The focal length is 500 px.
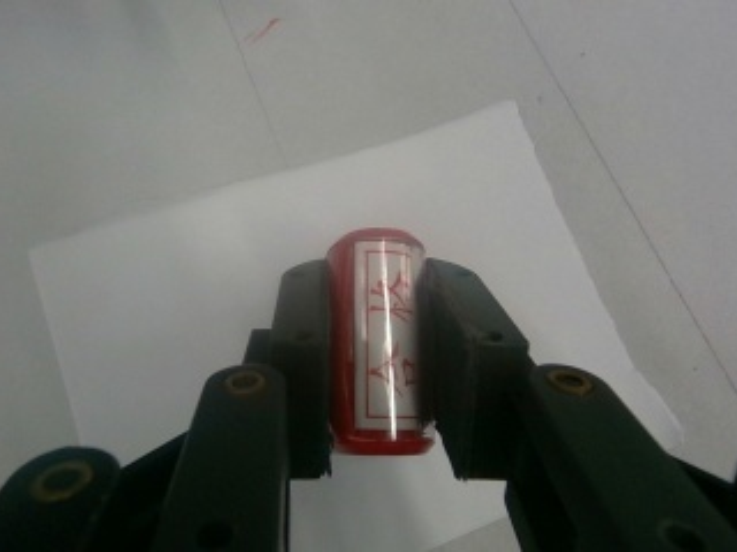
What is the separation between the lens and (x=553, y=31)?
0.559 feet

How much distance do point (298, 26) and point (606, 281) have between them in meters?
0.123

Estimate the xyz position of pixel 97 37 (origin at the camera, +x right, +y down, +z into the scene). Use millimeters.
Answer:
(-86, -76, 152)

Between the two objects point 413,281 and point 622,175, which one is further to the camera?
point 622,175

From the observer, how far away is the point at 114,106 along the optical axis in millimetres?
146

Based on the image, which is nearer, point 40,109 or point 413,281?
point 413,281

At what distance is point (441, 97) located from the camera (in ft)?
0.521

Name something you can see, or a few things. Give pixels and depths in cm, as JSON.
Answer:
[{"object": "white table cover", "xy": [650, 139], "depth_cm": 16.2}]

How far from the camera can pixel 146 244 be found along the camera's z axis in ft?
0.444

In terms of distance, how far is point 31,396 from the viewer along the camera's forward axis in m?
0.122

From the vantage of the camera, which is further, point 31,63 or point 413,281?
point 31,63

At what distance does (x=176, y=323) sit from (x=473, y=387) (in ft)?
0.286

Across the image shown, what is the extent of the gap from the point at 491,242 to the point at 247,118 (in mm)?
82

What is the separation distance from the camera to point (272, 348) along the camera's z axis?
0.075 metres

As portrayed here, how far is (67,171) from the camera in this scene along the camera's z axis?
0.456 feet

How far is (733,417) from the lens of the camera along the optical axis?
141mm

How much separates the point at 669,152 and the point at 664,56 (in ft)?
0.119

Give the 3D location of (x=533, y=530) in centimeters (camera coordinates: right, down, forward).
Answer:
(2.2, 3.4, 6.9)
